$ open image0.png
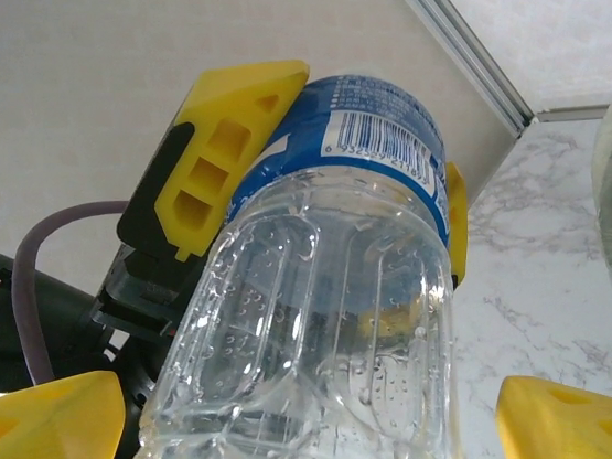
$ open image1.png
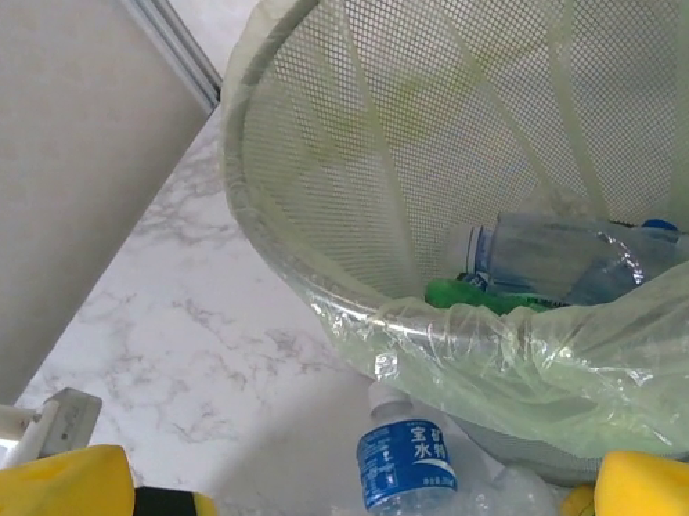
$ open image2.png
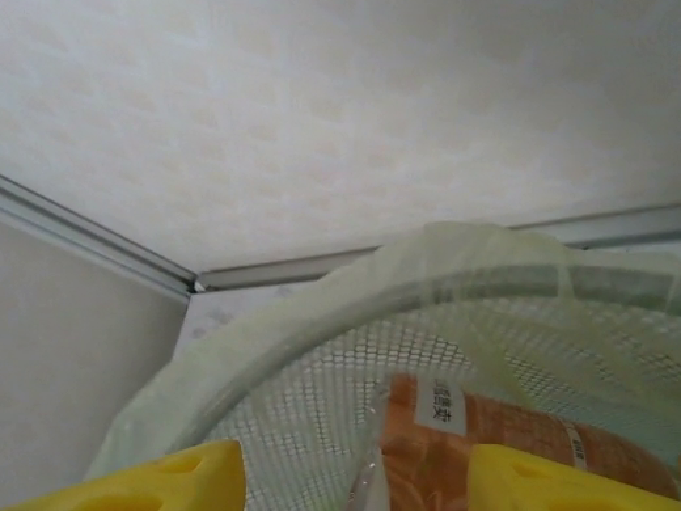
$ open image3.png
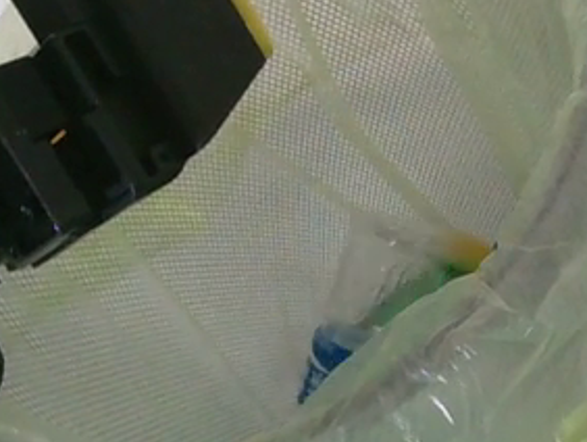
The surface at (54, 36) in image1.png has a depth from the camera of 67.5 cm.
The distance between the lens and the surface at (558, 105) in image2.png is 31.9 cm.
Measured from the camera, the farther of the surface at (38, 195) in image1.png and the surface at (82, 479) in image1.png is the surface at (38, 195) in image1.png.
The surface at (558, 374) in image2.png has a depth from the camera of 14.1 cm.
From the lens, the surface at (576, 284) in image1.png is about 37.6 cm away.
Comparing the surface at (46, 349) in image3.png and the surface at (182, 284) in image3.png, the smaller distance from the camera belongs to the surface at (46, 349) in image3.png.
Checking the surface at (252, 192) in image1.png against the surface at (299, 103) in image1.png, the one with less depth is the surface at (252, 192) in image1.png.
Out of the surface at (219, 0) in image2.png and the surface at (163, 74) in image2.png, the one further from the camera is the surface at (163, 74) in image2.png.
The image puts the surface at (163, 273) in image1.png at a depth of 64.9 cm.
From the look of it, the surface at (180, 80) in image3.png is 21.3 cm from the camera.
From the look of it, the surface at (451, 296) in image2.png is 13.0 cm from the camera.
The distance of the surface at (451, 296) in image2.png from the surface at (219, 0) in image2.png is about 24.3 cm.
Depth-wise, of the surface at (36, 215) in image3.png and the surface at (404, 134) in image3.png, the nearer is the surface at (36, 215) in image3.png.
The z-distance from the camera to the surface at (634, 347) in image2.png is 11.4 cm.
